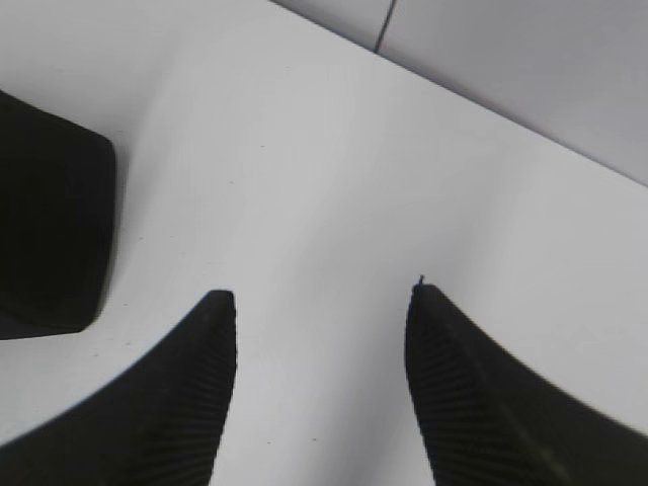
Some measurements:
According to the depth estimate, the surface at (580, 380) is 42.4 centimeters from the camera.
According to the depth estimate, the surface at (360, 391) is 41.0 centimeters from the camera.
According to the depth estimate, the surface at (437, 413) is 9.7 centimeters from the camera.
